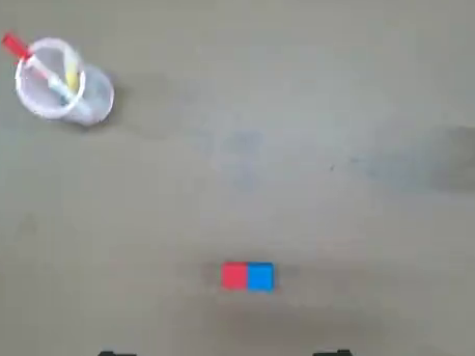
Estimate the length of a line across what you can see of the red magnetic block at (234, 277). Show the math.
Real size ≈ 3.7 cm
Edge pixels: (234, 263), (234, 289)
Size in the image = 289 - 263 = 26 px
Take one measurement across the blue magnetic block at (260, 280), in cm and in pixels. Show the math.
Real size ≈ 4.0 cm
Edge pixels: (260, 263), (260, 291)
Size in the image = 291 - 263 = 28 px
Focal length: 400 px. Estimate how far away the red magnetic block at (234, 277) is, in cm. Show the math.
Depth = focal length × real size / size in the image = 400 × 3.7 / 26 = 56.9 cm
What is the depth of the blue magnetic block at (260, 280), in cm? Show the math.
Depth = focal length × real size / size in the image = 400 × 4.0 / 28 = 57.1 cm
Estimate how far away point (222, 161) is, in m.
0.590
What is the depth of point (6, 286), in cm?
63.7
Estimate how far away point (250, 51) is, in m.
0.570
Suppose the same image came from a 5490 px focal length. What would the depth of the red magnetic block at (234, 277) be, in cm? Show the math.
Depth = focal length × real size / size in the image = 5490 × 3.7 / 26 = 781.3 cm
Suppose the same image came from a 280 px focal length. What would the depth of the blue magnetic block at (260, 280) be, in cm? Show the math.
Depth = focal length × real size / size in the image = 280 × 4.0 / 28 = 40.0 cm
